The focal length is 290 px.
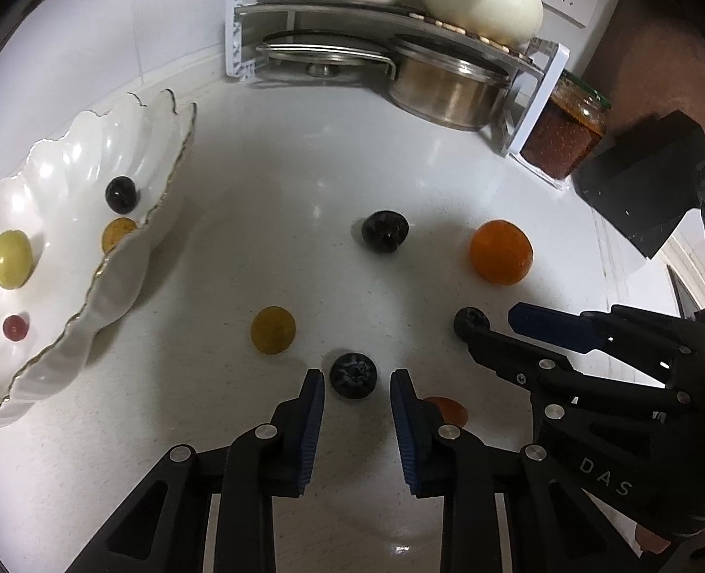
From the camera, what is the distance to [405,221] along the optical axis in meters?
0.18

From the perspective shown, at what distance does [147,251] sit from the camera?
4.45 inches

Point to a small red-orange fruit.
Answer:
(448,410)

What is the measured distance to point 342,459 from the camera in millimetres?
118

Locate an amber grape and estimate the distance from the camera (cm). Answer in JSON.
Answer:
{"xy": [273, 331], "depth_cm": 13.2}

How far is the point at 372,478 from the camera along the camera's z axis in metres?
0.12

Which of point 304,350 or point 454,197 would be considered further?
point 454,197

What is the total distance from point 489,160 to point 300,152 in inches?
8.32

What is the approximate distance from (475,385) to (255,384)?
11.8 centimetres

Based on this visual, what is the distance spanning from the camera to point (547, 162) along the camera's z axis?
285 mm

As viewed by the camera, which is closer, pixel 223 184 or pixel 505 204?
pixel 223 184

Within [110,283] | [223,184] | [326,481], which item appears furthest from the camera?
[223,184]

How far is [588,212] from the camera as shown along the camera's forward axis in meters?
0.29

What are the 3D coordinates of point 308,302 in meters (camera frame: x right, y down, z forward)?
(-0.024, 0.009, 0.160)

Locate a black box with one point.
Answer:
(644,181)

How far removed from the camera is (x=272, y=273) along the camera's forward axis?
166mm

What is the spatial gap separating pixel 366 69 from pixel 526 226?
40.2 cm

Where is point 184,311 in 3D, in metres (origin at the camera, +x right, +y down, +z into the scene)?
(-0.096, 0.013, 0.145)

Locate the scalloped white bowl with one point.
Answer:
(76, 162)

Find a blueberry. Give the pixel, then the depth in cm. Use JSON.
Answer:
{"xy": [353, 375], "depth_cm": 12.8}

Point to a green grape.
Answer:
(10, 260)

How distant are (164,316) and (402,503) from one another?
0.16 m

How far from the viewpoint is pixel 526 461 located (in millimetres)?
56
